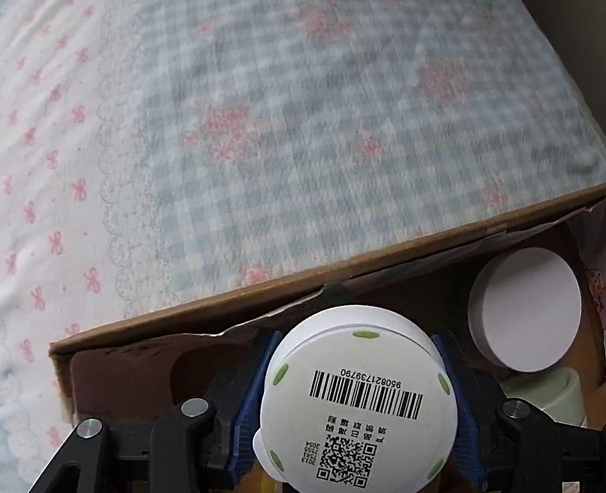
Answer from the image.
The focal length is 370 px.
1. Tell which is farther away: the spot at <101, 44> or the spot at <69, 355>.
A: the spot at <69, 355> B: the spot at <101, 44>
B
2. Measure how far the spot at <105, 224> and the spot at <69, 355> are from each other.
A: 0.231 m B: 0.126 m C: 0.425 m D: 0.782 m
B
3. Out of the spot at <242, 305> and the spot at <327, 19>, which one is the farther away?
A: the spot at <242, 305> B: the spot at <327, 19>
B
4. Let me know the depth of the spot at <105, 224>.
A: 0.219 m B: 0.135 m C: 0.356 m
A
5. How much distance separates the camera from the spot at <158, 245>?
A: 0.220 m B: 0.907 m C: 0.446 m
A
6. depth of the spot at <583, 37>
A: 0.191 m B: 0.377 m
B
